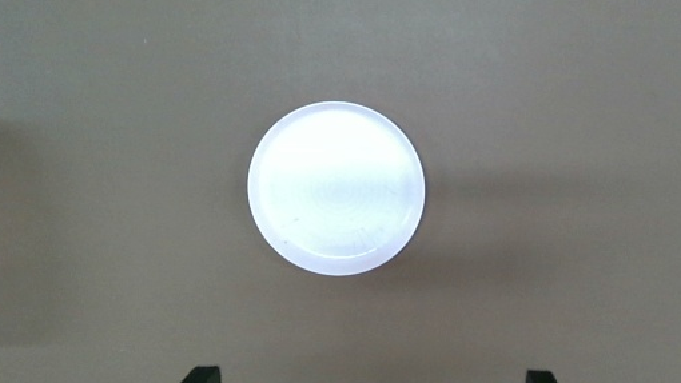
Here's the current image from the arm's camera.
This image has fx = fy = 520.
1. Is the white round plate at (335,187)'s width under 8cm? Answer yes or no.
no
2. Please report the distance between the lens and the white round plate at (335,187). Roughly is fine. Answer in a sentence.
The distance from the camera to the white round plate at (335,187) is 55cm.
